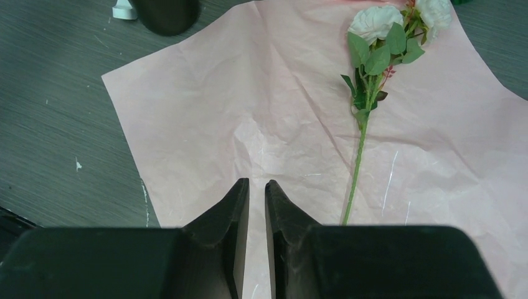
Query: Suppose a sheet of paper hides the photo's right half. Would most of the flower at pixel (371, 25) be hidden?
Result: Yes.
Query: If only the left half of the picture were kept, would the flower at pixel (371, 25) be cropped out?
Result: Yes.
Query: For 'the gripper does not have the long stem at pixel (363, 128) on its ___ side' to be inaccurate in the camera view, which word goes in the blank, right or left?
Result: Right.
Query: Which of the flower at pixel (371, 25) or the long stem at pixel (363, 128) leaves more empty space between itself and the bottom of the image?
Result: The flower.
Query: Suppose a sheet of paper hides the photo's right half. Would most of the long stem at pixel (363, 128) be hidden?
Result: Yes.
